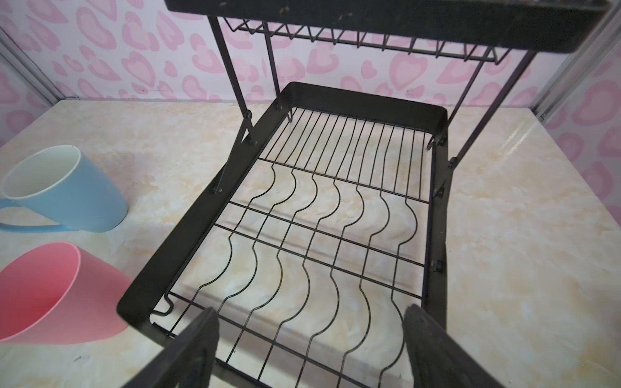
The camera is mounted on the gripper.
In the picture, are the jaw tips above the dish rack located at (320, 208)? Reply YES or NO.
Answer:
NO
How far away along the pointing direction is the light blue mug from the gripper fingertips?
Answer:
6.6 in
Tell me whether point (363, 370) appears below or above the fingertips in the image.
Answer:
below
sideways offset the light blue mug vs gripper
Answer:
left by 11.9 in
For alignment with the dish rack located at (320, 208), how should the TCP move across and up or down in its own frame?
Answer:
right by 0.6 in; down by 2.7 in
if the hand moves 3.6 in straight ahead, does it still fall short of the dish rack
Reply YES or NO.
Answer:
YES
